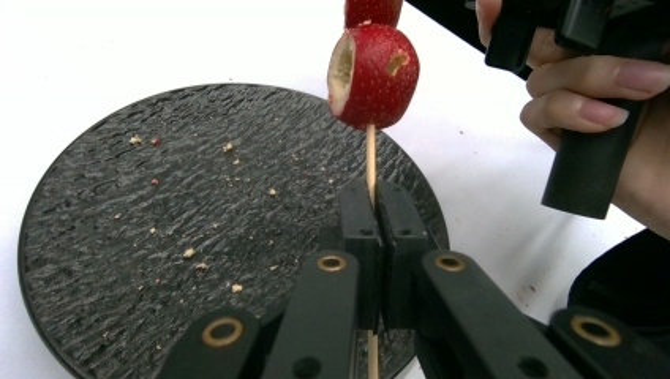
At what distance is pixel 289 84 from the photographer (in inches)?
11.74

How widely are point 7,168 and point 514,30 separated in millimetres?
268

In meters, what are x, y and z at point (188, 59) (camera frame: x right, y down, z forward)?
(-0.123, -0.109, 0.286)

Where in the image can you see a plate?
(188, 253)

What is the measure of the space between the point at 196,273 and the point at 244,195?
54mm

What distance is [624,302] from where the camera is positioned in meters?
0.176

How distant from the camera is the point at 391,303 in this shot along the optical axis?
0.256 feet

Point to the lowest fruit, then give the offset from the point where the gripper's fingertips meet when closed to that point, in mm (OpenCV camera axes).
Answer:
(373,75), offset (-1, -35, -33)

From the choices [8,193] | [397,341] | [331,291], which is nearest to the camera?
[331,291]

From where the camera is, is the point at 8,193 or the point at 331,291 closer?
the point at 331,291

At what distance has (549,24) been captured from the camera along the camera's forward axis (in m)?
0.157

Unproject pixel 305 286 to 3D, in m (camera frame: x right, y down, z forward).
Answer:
(-0.005, 0.018, 0.062)

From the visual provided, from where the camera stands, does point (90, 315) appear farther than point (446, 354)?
Yes

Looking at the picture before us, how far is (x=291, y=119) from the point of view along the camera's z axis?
0.798 feet

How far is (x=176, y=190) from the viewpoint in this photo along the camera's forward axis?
186 millimetres

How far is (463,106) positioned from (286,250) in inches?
10.23

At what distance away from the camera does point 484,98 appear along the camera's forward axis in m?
0.374

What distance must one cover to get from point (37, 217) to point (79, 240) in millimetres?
20

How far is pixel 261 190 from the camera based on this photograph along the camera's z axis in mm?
204
